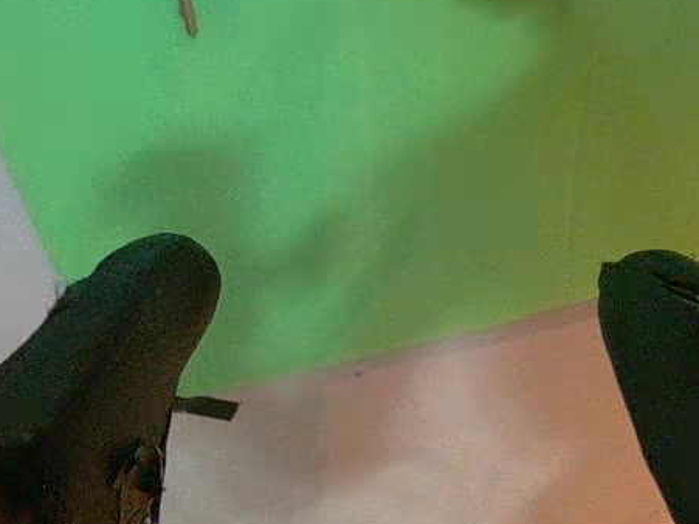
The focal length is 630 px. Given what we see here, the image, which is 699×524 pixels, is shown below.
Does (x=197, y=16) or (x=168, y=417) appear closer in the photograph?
(x=168, y=417)

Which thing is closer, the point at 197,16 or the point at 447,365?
the point at 197,16

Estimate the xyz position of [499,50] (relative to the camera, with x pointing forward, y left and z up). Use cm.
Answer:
(29.5, -7.2, 10.2)

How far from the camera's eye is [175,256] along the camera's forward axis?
0.09m

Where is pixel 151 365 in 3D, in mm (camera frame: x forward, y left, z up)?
(77, 24, -13)

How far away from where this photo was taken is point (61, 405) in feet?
0.20

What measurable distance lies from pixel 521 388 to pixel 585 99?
22.2 centimetres

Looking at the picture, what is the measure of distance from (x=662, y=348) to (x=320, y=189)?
245 millimetres

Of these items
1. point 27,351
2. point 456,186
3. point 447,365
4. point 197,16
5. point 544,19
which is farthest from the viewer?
point 447,365

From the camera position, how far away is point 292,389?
39.6 centimetres

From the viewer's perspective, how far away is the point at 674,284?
0.09m

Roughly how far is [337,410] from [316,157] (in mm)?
188

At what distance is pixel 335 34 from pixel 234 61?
46 millimetres

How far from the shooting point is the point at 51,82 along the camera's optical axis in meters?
0.25

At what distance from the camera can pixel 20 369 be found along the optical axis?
6.5 cm

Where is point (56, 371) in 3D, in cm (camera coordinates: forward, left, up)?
(6.4, 3.0, -1.1)

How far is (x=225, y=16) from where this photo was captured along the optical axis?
25.4 cm

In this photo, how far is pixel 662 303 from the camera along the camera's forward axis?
0.09 metres

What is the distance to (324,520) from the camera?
0.49 metres

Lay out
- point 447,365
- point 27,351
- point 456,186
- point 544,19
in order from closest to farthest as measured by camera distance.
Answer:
point 27,351
point 544,19
point 456,186
point 447,365

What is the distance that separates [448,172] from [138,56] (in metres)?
0.16

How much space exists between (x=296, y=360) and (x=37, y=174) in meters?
0.18

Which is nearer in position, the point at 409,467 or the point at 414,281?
the point at 414,281
